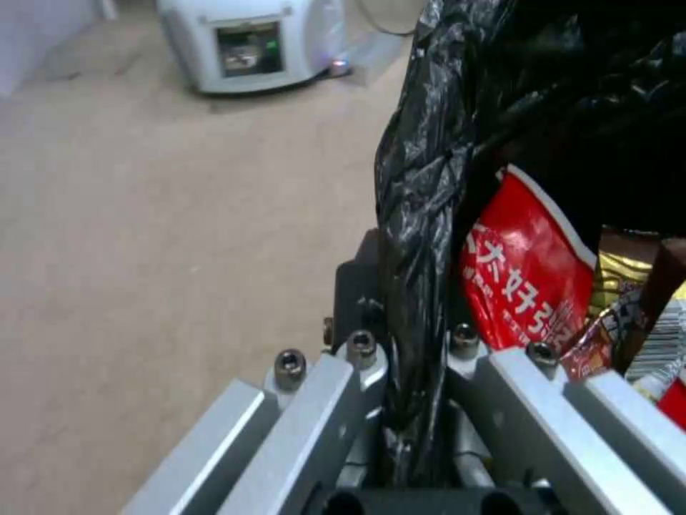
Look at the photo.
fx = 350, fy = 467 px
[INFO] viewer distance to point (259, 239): 0.655 meters.
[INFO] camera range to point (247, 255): 0.631 meters.
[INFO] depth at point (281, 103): 0.967 meters.
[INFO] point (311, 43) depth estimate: 0.949 meters.
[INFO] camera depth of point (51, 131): 0.945 meters.
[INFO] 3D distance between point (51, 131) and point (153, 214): 0.511 meters.
